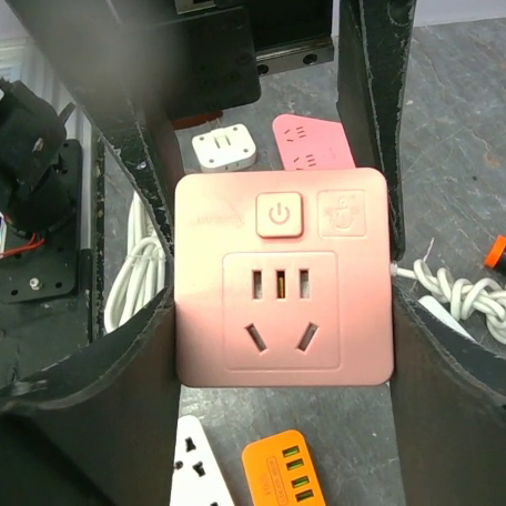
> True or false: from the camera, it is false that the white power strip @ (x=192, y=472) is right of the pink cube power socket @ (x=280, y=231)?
true
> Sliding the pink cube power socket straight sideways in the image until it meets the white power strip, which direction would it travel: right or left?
left
